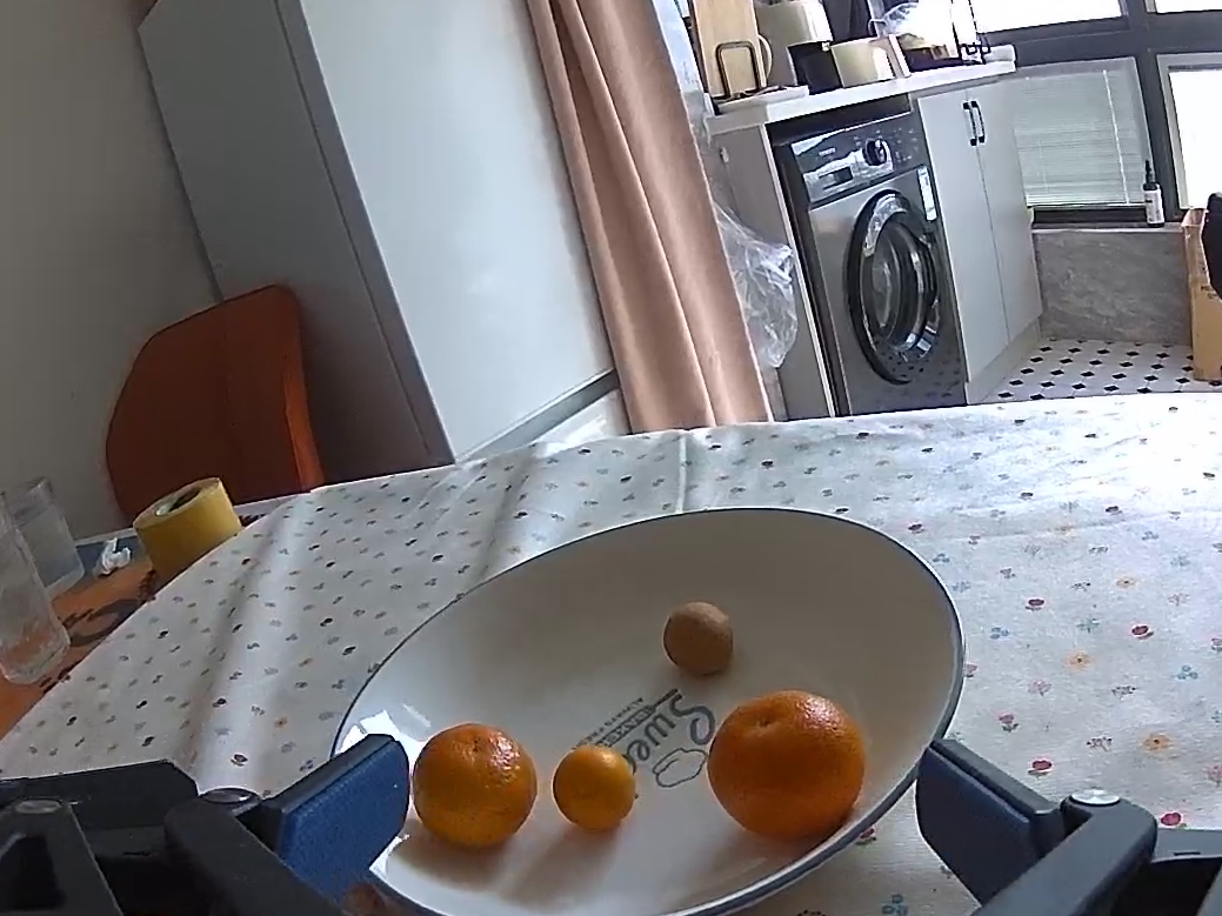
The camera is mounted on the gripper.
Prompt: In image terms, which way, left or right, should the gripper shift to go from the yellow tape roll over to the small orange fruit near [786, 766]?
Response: right

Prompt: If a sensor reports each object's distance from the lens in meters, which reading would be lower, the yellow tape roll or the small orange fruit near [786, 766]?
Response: the small orange fruit

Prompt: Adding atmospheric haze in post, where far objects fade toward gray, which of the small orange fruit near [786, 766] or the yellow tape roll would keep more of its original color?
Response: the small orange fruit

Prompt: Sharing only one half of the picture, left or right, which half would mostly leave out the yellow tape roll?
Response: right

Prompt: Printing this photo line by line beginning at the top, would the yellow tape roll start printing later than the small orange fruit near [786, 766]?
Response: no

